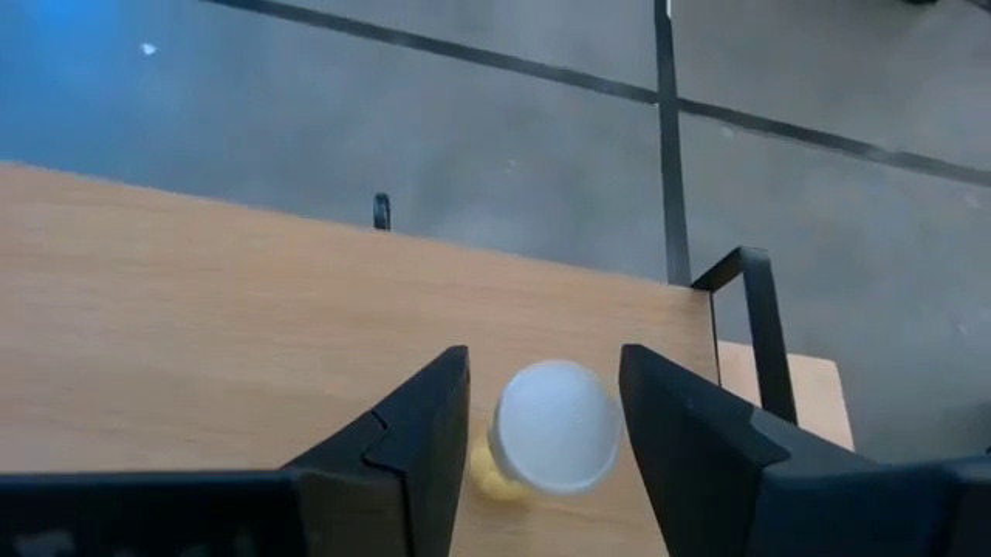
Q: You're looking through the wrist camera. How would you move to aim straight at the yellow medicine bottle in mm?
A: Left by 1 mm, down by 8 mm
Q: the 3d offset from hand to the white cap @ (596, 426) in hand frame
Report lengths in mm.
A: Right by 8 mm, down by 8 mm, back by 11 mm
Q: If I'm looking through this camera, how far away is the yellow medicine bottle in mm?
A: Approximately 100 mm
